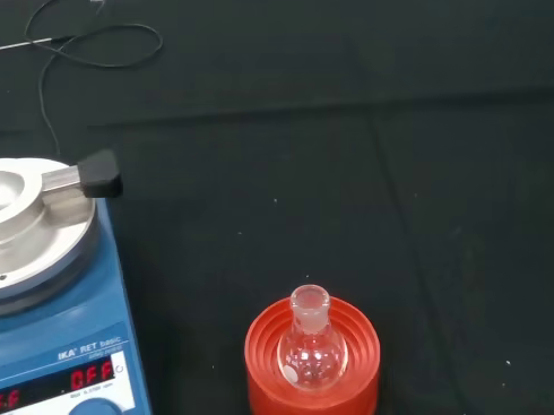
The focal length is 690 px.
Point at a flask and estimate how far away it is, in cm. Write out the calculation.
Pixel: (311, 346)
Opposite edges: (312, 284), (312, 389)
Size in the image = 389 - 284 = 105 px
Physical size ~ 7.0 cm
Depth = focal length * physical size / size in the image = 690 * 7.0 / 105 = 46.0 cm
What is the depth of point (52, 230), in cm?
52.2
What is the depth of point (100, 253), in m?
0.54
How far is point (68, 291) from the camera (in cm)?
51.6
